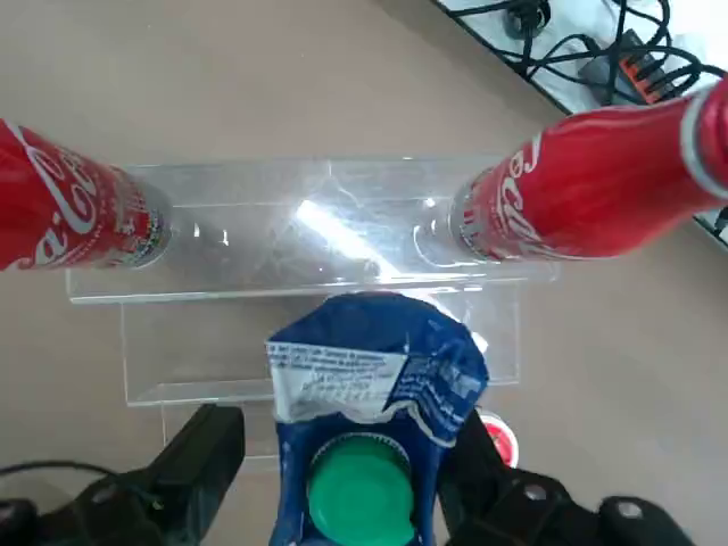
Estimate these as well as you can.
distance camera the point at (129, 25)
38.6 cm.
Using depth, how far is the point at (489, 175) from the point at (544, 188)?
5.9 cm.
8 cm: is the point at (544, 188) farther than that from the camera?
Yes.
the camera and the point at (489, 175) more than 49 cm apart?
No.
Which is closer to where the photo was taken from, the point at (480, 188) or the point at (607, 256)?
The point at (607, 256).
